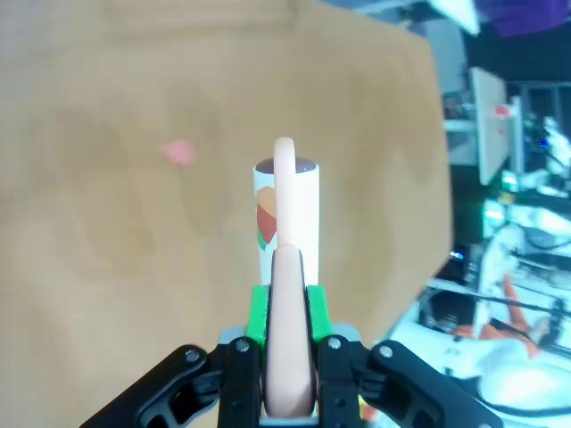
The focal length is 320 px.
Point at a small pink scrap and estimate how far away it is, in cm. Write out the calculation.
Position in the image: (179, 154)
Endpoints: (174, 141), (183, 165)
Size in pixels = √((183 - 174)² + (165 - 141)²) = 26 px
Real size ≈ 2.4 cm
Depth = focal length × real size / size in pixels = 320 × 2.4 / 26 = 29.5 cm
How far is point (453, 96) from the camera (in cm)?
189.9
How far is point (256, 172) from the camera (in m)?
0.19
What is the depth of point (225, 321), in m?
0.34
